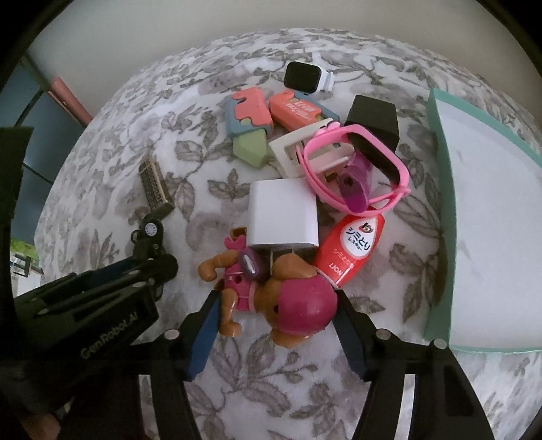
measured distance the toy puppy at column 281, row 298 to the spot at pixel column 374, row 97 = 22.0 cm
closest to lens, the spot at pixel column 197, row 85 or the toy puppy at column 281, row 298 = the toy puppy at column 281, row 298
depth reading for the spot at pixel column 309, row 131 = 12.9 cm
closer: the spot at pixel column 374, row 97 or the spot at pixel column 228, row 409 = the spot at pixel column 228, row 409
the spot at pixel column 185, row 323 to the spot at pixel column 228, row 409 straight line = 8.7 cm
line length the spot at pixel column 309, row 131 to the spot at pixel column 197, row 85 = 21.7 cm
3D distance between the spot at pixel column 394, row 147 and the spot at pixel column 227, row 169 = 13.8 cm
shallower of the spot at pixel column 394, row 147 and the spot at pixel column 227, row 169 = the spot at pixel column 394, row 147
